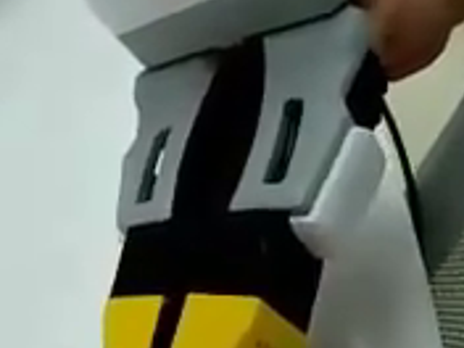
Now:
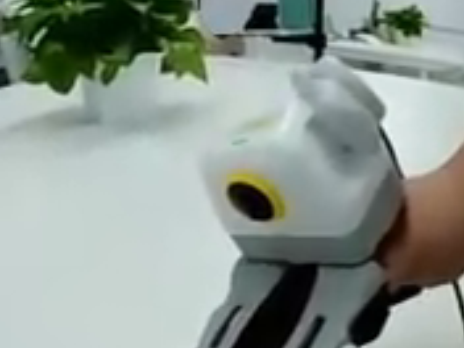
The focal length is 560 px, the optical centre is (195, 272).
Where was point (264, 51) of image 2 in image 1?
out of view
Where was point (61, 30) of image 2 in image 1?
out of view
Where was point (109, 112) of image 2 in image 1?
out of view
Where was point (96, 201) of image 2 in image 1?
out of view
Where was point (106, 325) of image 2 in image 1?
out of view
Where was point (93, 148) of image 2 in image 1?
out of view
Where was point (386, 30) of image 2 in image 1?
out of view
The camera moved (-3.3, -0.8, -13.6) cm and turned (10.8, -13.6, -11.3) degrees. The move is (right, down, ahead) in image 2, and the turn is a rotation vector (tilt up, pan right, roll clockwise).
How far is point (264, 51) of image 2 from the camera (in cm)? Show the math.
In image 1: out of view, so can't triangulate
Depth ≈ 212.0 cm
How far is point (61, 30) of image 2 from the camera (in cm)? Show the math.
In image 1: out of view, so can't triangulate
Depth ≈ 84.7 cm
